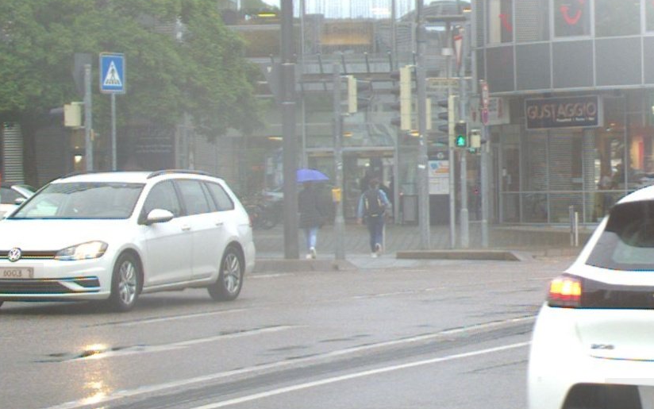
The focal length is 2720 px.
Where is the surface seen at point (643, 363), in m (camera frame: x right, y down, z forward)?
(1.36, 0.68, 11.68)

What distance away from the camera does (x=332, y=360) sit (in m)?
20.8

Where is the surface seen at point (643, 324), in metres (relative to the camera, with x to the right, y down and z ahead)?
(1.36, 0.51, 11.65)

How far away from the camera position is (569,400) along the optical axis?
1173 centimetres

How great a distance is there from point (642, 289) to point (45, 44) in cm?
5666

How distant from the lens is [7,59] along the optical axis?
219 feet

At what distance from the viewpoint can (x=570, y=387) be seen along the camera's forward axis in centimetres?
1173

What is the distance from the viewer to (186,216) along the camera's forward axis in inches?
1133

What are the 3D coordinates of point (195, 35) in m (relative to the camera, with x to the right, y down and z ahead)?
(-3.37, -4.31, 69.87)

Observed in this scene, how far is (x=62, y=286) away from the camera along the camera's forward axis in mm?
28158

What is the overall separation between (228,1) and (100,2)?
15.4ft

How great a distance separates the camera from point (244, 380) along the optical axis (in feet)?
62.9

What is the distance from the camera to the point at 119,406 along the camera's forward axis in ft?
55.4

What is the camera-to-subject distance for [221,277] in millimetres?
29725
